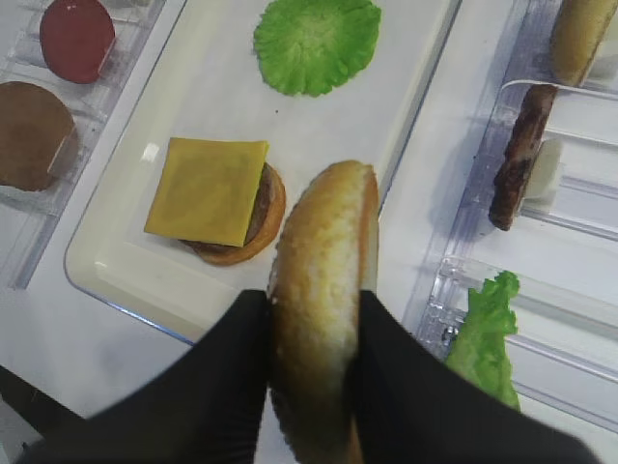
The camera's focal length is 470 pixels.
1. Which is at a greater distance from the camera, the spot at pixel (x=602, y=78) or the spot at pixel (x=50, y=275)?
That's the spot at pixel (x=50, y=275).
2. Work out how far the spot at pixel (x=603, y=62) is from the camera's viewpoint. Use mm.
The spot at pixel (x=603, y=62) sits about 311 mm away.
3. Need depth of the spot at pixel (x=59, y=304) from the camera. Use mm.
Looks like 433 mm.
